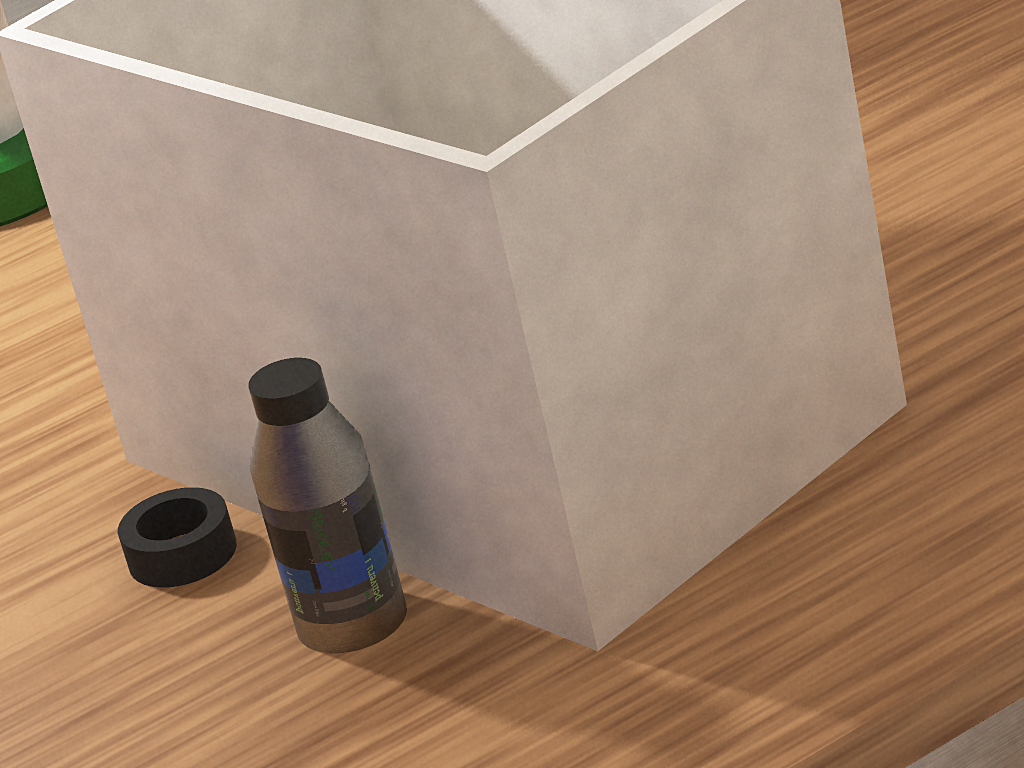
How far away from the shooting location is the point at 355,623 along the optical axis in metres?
1.369

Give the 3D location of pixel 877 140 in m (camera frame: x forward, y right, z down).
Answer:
(1.660, 0.181, -0.120)

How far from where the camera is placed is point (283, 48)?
5.041 ft

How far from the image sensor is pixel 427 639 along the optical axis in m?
1.372

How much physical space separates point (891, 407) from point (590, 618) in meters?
0.190

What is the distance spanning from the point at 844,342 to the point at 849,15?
1.378 ft

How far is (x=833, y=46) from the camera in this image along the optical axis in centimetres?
135.5

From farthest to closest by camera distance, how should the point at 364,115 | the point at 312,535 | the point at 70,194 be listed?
the point at 364,115 > the point at 70,194 > the point at 312,535

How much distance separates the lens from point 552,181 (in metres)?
1.256

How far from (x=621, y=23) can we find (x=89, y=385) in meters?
0.339

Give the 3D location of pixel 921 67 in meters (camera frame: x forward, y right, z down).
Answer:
(1.717, 0.210, -0.162)

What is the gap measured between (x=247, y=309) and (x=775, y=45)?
24.8cm

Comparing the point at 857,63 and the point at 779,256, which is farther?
the point at 857,63

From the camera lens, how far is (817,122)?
1.359 m

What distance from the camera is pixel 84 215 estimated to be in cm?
145.4

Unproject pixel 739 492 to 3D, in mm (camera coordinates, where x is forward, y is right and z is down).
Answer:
(1381, 94, 45)

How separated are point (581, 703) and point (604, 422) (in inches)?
4.35

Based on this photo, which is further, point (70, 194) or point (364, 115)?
point (364, 115)

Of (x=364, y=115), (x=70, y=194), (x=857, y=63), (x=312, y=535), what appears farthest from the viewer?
(x=857, y=63)

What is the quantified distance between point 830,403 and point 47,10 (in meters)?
0.375

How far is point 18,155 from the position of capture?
69.39 inches

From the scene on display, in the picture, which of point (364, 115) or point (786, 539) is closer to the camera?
point (786, 539)

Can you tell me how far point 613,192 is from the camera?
1.281m
